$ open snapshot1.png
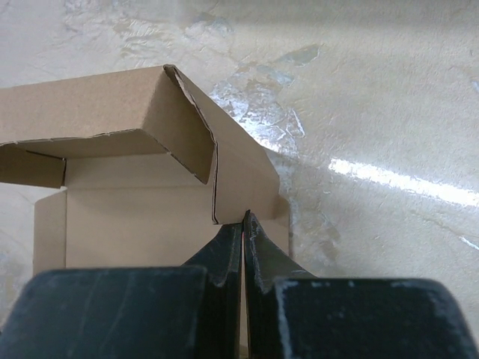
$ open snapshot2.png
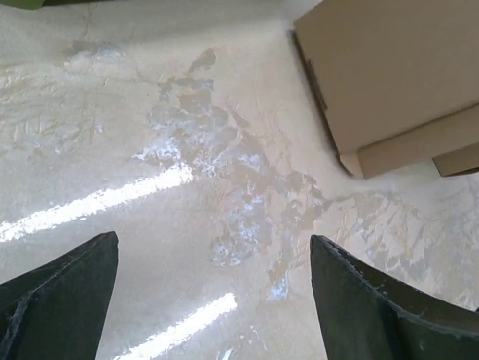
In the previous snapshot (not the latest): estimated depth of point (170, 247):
24.1 centimetres.
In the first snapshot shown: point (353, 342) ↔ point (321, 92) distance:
21.0 centimetres.
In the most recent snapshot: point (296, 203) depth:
31.9 centimetres.
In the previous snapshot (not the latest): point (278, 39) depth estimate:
22.9 centimetres.
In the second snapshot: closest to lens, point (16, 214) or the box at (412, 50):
Point (16, 214).
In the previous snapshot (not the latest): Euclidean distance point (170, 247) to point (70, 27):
25.4 centimetres.
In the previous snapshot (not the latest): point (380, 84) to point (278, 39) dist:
8.4 centimetres.
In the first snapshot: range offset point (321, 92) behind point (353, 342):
18.7 centimetres.
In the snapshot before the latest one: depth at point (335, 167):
21.0 centimetres.
